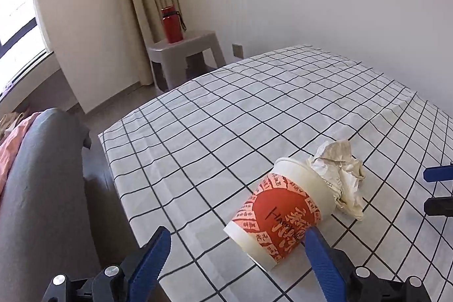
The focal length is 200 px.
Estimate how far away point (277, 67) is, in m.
0.434
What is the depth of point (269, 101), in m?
0.339
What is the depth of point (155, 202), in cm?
22.7
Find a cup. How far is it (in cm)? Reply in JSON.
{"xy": [292, 198], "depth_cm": 14.7}
